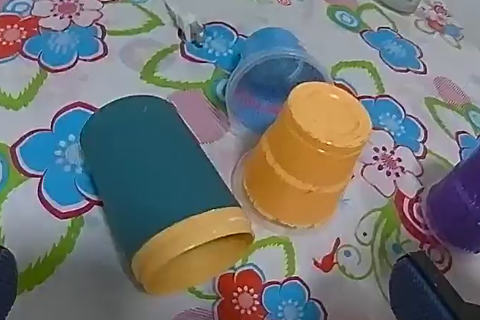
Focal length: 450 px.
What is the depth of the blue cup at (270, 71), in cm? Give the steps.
Real size ≈ 7.2 cm
Edge pixels: (226, 108), (301, 46)
Size in pixels = √((301 - 226)² + (108 - 46)²) = 97 px
Depth = focal length × real size / size in pixels = 450 × 7.2 / 97 = 33.4 cm
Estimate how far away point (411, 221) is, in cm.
30.8
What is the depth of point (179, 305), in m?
0.23
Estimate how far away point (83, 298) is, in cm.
22.6
